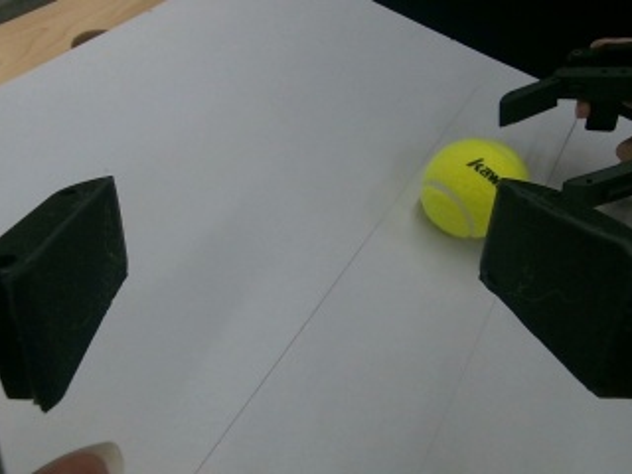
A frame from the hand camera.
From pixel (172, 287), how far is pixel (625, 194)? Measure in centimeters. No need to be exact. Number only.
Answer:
27
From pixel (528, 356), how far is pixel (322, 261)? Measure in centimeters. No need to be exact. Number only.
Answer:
14
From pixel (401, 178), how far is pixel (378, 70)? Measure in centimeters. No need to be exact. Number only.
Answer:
14
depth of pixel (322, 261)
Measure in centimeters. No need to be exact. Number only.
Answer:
28
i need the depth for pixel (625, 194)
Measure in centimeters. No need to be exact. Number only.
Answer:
26
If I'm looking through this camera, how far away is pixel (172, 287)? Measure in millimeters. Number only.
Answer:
250
